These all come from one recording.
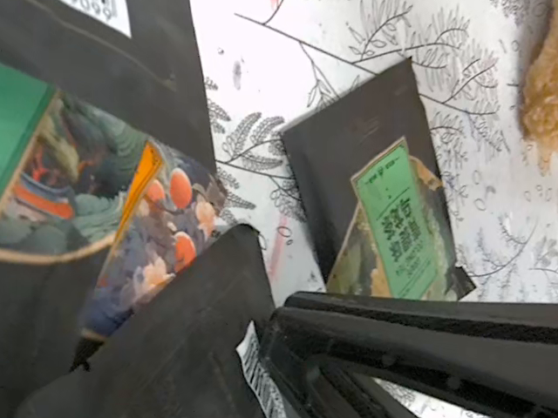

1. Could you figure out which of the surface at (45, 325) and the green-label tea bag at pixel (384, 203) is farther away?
green-label tea bag at pixel (384, 203)
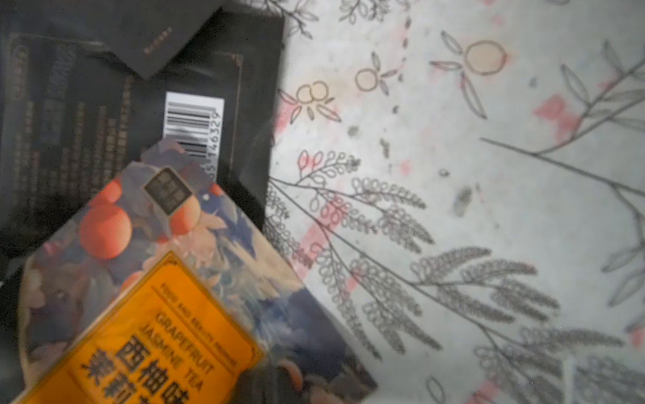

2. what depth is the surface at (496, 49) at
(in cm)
9.7
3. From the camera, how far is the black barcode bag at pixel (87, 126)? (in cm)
9.6
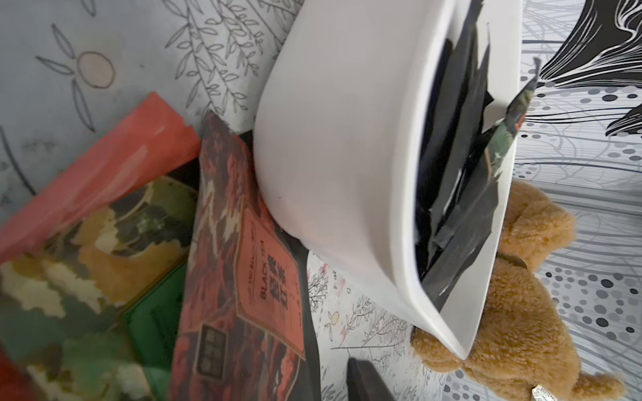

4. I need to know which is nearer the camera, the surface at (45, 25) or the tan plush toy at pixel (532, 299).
surface at (45, 25)
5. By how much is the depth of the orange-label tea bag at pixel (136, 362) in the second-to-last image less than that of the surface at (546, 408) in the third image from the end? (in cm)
2.5
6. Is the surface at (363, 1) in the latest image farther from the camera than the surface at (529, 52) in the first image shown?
nope
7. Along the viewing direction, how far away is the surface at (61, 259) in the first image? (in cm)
8.8
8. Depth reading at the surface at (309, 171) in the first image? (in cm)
17.4
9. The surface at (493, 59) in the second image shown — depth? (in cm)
9.7
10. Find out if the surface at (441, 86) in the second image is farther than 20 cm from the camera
nope
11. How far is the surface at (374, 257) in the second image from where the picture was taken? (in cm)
9.9
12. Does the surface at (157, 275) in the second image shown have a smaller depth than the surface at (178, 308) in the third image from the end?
yep
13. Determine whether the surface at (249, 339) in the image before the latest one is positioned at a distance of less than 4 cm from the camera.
nope
